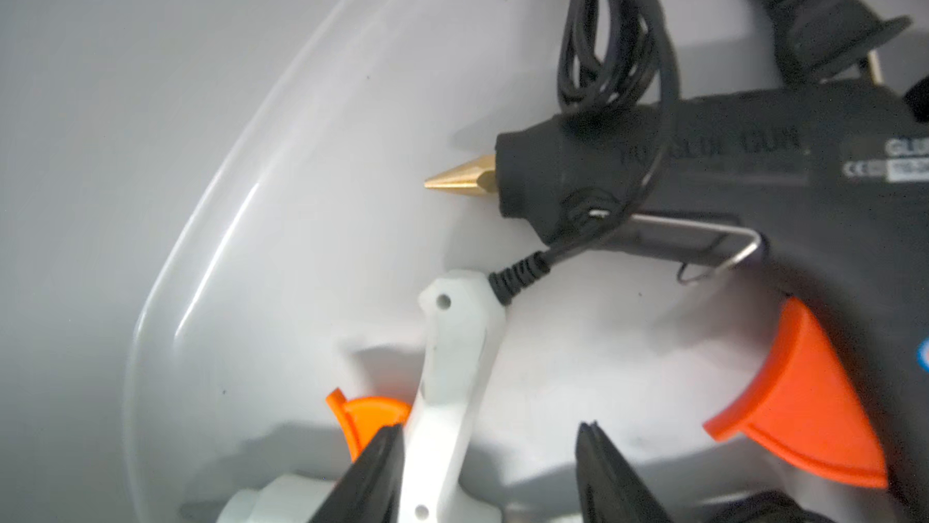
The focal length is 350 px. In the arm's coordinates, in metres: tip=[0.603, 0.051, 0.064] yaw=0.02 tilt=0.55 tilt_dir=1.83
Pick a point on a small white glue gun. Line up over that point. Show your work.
Small white glue gun: pixel (456, 369)
Where the gripper would land: (502, 398)
Gap right in the image ≈ -0.012 m
Gap up in the image ≈ 0.015 m
Image right, in the arm's axes = (cos(yaw), sin(yaw)) = (cos(0.02), sin(0.02)) = (1.000, 0.020)
Image up, in the arm's axes = (-sin(yaw), cos(yaw)) = (-0.020, 1.000)
Move = gap right · image right + gap up · image up = -0.012 · (1.000, 0.020) + 0.015 · (-0.020, 1.000) = (-0.012, 0.015) m
Target = tip + move = (0.603, 0.051) + (-0.012, 0.015) = (0.591, 0.066) m
Length of the move = √((-0.012)² + 0.015²) = 0.019 m
Lined up already (within 0.02 m)? 0.019 < 0.02, so yes
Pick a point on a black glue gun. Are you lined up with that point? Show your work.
Black glue gun: pixel (751, 180)
Where the gripper would land: (502, 398)
Gap right in the image ≈ 0.064 m
Gap up in the image ≈ 0.065 m
Image right, in the arm's axes = (cos(yaw), sin(yaw)) = (cos(0.02), sin(0.02)) = (1.000, 0.020)
Image up, in the arm's axes = (-sin(yaw), cos(yaw)) = (-0.020, 1.000)
Move = gap right · image right + gap up · image up = 0.064 · (1.000, 0.020) + 0.065 · (-0.020, 1.000) = (0.063, 0.066) m
Target = tip + move = (0.603, 0.051) + (0.063, 0.066) = (0.666, 0.117) m
Length of the move = √(0.063² + 0.066²) = 0.091 m
Lined up (within 0.02 m)? 0.091 ≥ 0.02, so no
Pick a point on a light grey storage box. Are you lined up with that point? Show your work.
Light grey storage box: pixel (215, 154)
Where the gripper would land: (502, 398)
Gap right in the image ≈ -0.101 m
Gap up in the image ≈ 0.081 m
Image right, in the arm's axes = (cos(yaw), sin(yaw)) = (cos(0.02), sin(0.02)) = (1.000, 0.020)
Image up, in the arm's axes = (-sin(yaw), cos(yaw)) = (-0.020, 1.000)
Move = gap right · image right + gap up · image up = -0.101 · (1.000, 0.020) + 0.081 · (-0.020, 1.000) = (-0.103, 0.079) m
Target = tip + move = (0.603, 0.051) + (-0.103, 0.079) = (0.500, 0.130) m
Length of the move = √((-0.103)² + 0.079²) = 0.130 m
Lined up (within 0.02 m)? 0.130 ≥ 0.02, so no
